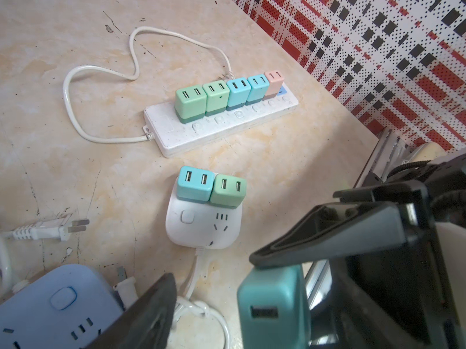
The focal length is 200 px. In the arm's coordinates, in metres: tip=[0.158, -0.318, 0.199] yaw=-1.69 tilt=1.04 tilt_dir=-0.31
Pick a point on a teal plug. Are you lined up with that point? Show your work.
Teal plug: pixel (272, 308)
Spot straight below the gripper: (252, 286)
Error right in the picture ≈ 0.007 m
Error up in the picture ≈ -0.009 m
Picture right, in the arm's axes = (cos(yaw), sin(yaw)) = (cos(-1.69), sin(-1.69)) = (-0.119, -0.993)
Picture up, in the arm's axes = (-sin(yaw), cos(yaw)) = (0.993, -0.119)
Move = error right × picture right + error up × picture up = 0.007 × (-0.119, -0.993) + (-0.009) × (0.993, -0.119) = (-0.010, -0.006) m
Goal = tip + move = (0.158, -0.318) + (-0.010, -0.006) = (0.148, -0.324) m
Distance to move = √((-0.010)² + (-0.006)²) = 0.012 m
Lined up (within 0.02 m)? 0.012 < 0.02, so yes
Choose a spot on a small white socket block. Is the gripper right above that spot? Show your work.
Small white socket block: pixel (203, 224)
Spot straight below the gripper: (252, 286)
Error right in the picture ≈ -0.016 m
Error up in the picture ≈ 0.074 m
Picture right, in the arm's axes = (cos(yaw), sin(yaw)) = (cos(-1.69), sin(-1.69)) = (-0.119, -0.993)
Picture up, in the arm's axes = (-sin(yaw), cos(yaw)) = (0.993, -0.119)
Move = error right × picture right + error up × picture up = -0.016 × (-0.119, -0.993) + 0.074 × (0.993, -0.119) = (0.075, 0.007) m
Goal = tip + move = (0.158, -0.318) + (0.075, 0.007) = (0.233, -0.311) m
Distance to move = √(0.075² + 0.007²) = 0.075 m
Lined up (within 0.02 m)? 0.075 ≥ 0.02, so no
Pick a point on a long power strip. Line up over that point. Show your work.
Long power strip: pixel (221, 133)
Spot straight below the gripper: (252, 286)
Error right in the picture ≈ -0.004 m
Error up in the picture ≈ 0.227 m
Picture right, in the arm's axes = (cos(yaw), sin(yaw)) = (cos(-1.69), sin(-1.69)) = (-0.119, -0.993)
Picture up, in the arm's axes = (-sin(yaw), cos(yaw)) = (0.993, -0.119)
Move = error right × picture right + error up × picture up = -0.004 × (-0.119, -0.993) + 0.227 × (0.993, -0.119) = (0.226, -0.023) m
Goal = tip + move = (0.158, -0.318) + (0.226, -0.023) = (0.384, -0.341) m
Distance to move = √(0.226² + (-0.023)²) = 0.227 m
Lined up already (within 0.02 m)? 0.227 ≥ 0.02, so no
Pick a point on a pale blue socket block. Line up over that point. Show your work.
Pale blue socket block: pixel (46, 308)
Spot straight below the gripper: (252, 286)
Error right in the picture ≈ -0.146 m
Error up in the picture ≈ -0.009 m
Picture right, in the arm's axes = (cos(yaw), sin(yaw)) = (cos(-1.69), sin(-1.69)) = (-0.119, -0.993)
Picture up, in the arm's axes = (-sin(yaw), cos(yaw)) = (0.993, -0.119)
Move = error right × picture right + error up × picture up = -0.146 × (-0.119, -0.993) + (-0.009) × (0.993, -0.119) = (0.008, 0.146) m
Goal = tip + move = (0.158, -0.318) + (0.008, 0.146) = (0.166, -0.172) m
Distance to move = √(0.008² + 0.146²) = 0.146 m
Lined up already (within 0.02 m)? 0.146 ≥ 0.02, so no
